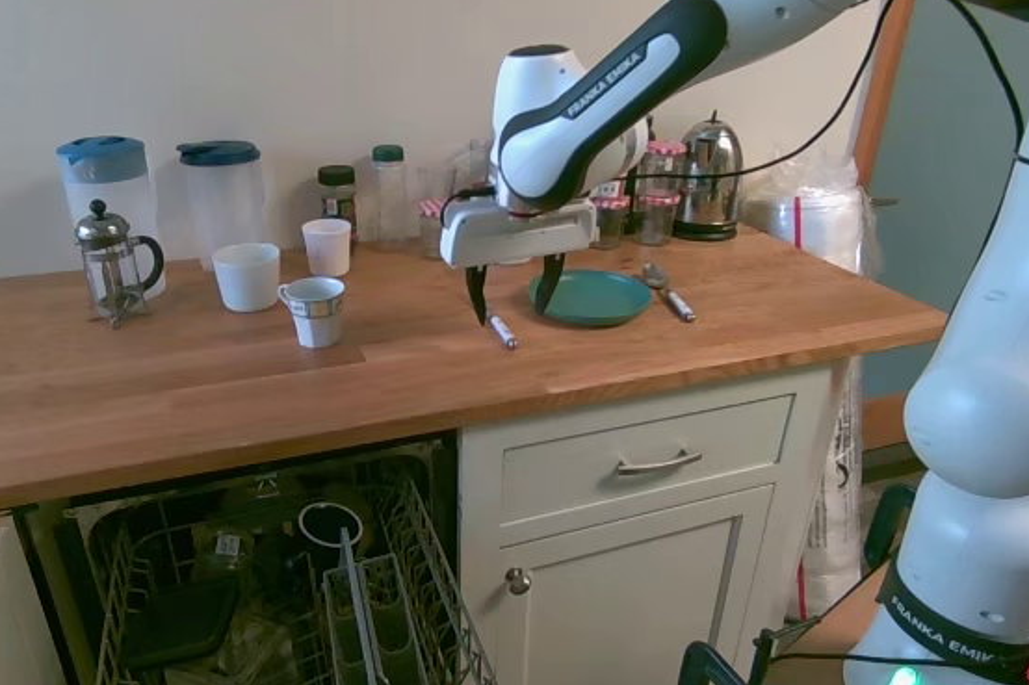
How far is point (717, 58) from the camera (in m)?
0.592
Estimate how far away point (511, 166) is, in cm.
71.3
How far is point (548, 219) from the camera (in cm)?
90.2
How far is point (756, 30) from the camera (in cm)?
58.0
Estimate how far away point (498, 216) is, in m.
0.871
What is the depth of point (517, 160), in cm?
70.6
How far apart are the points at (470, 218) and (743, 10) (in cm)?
37.0
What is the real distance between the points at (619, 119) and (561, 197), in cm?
9.6
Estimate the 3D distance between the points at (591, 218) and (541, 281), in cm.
11.0
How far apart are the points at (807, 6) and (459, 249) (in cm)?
43.5
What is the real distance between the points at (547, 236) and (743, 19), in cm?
37.6
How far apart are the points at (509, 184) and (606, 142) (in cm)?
10.8
